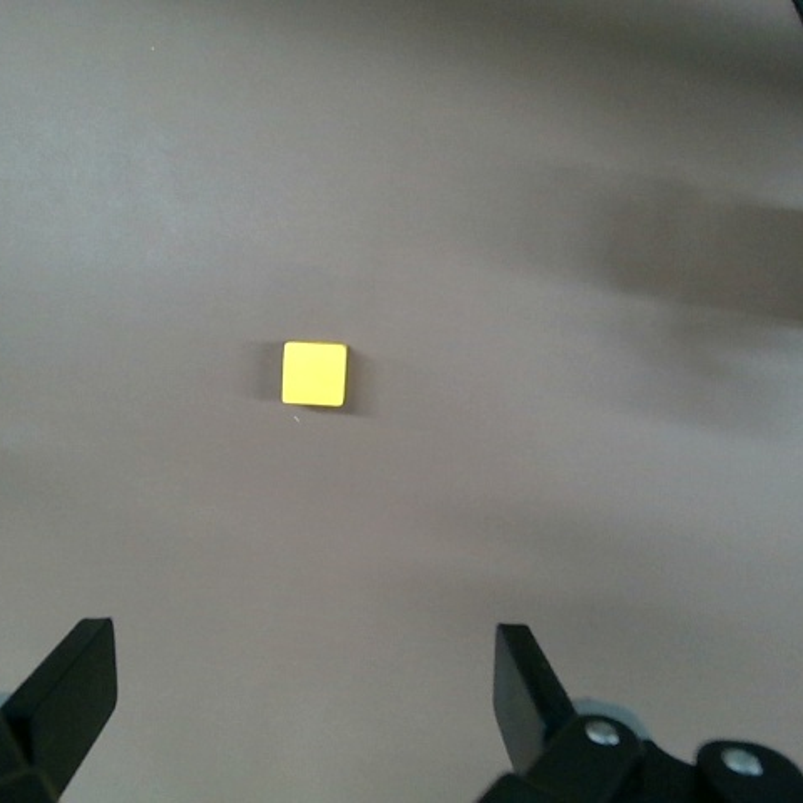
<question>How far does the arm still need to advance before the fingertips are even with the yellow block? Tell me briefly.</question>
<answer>The approach depth from the fingertips to the yellow block is about 14.3 inches.</answer>
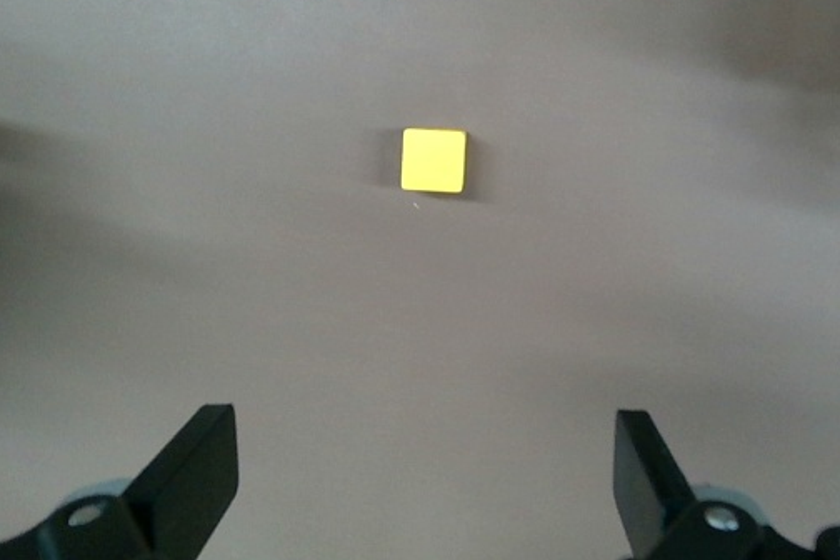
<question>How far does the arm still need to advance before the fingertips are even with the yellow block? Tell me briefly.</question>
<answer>The approach depth from the fingertips to the yellow block is about 14.3 inches.</answer>
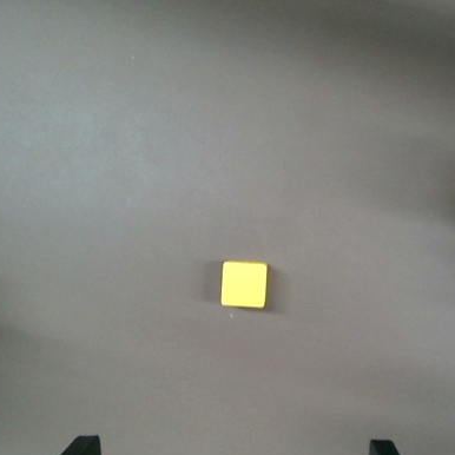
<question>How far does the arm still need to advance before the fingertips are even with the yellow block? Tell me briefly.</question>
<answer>The approach depth from the fingertips to the yellow block is about 14.2 inches.</answer>
